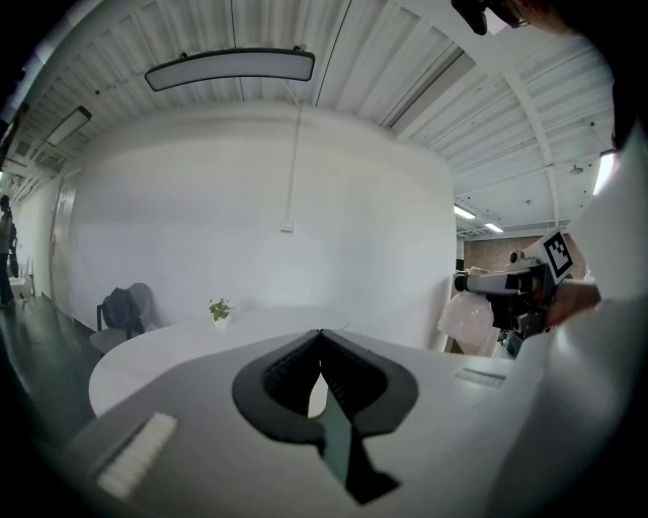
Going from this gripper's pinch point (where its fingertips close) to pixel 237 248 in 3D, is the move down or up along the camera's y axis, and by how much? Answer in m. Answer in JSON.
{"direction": "up", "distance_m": 0.119}

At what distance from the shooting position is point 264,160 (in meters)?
1.057

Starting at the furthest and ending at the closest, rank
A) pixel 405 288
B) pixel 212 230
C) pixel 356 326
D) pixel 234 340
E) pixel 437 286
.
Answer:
pixel 437 286 > pixel 405 288 > pixel 356 326 > pixel 212 230 > pixel 234 340

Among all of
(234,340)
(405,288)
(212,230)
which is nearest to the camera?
(234,340)

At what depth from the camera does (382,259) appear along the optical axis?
1281 mm

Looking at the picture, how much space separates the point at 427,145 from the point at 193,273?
287.5cm

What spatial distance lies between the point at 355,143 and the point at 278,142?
0.717 meters

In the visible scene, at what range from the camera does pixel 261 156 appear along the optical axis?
3.448ft

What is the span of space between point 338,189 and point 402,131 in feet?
3.668

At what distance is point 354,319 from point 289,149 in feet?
5.021

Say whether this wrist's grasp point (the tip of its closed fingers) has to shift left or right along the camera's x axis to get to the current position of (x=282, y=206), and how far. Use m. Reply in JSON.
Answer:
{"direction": "left", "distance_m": 0.304}

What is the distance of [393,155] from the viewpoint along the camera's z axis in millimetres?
1354

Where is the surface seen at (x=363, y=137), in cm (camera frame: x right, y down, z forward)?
(41.4, -121.4, 127.4)

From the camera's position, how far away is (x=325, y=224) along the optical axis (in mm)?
1164

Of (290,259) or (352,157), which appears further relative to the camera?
(352,157)

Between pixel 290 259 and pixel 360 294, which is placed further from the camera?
pixel 360 294

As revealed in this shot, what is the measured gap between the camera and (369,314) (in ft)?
4.093

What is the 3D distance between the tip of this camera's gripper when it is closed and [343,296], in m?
1.125

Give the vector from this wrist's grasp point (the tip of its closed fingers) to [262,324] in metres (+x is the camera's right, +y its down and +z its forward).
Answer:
(-0.319, 0.294, 0.616)

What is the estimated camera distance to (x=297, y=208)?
1.113m

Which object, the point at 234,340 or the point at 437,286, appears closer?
the point at 234,340

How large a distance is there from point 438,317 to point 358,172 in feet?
5.979

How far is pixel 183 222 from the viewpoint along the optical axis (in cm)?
91.0

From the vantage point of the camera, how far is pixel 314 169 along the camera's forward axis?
1.149 meters

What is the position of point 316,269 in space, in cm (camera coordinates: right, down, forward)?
(-4.8, 9.1, 114.2)

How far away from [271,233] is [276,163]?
576 millimetres

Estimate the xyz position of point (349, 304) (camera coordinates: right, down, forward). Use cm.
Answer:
(22.1, 38.0, 120.5)
